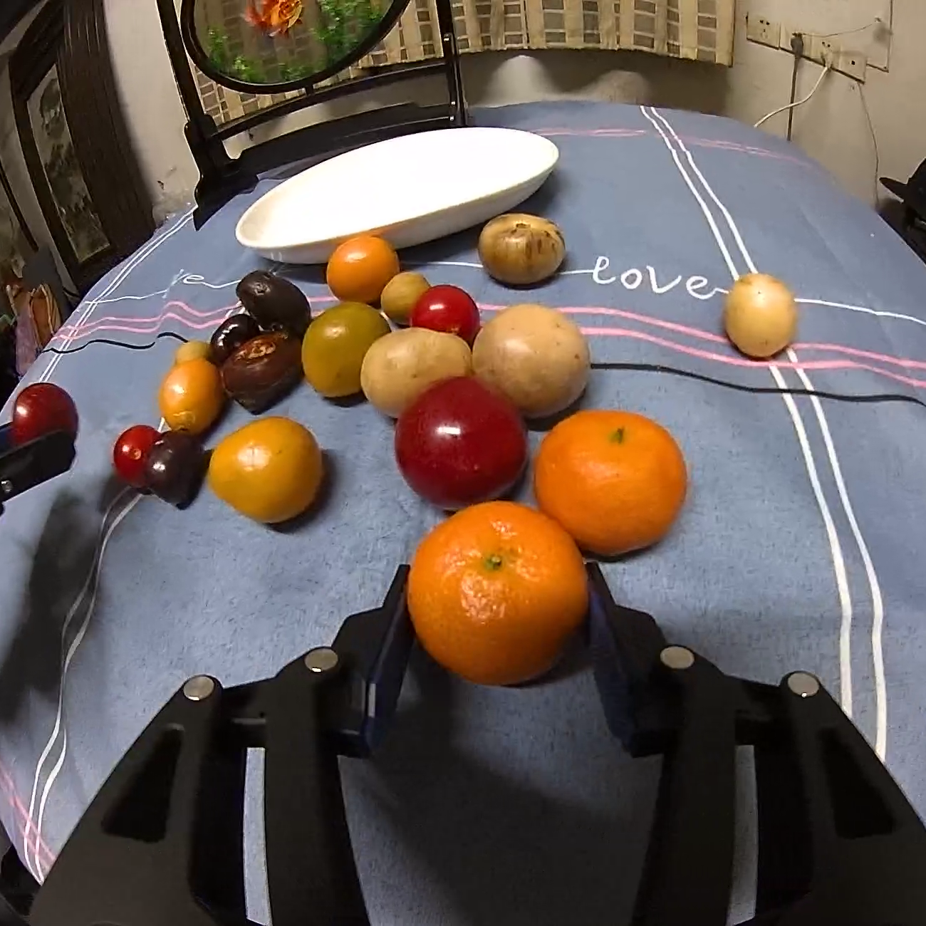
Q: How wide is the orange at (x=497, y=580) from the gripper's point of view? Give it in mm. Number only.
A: 42
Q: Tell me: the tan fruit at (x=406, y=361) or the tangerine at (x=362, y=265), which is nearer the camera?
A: tan fruit
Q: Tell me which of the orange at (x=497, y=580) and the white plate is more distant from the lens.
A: white plate
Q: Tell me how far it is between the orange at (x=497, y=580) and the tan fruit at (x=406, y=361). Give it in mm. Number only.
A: 83
